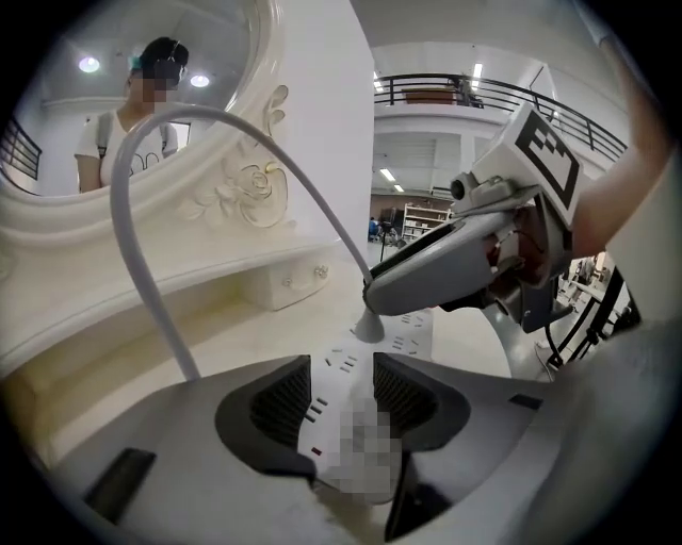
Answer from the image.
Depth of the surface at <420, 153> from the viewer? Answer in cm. 295.8cm
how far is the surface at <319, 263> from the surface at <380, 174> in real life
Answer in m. 4.681m
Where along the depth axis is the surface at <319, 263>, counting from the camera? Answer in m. 0.272m
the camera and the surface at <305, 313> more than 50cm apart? Nope
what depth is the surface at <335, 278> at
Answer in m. 0.359m
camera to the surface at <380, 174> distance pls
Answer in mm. 3943mm
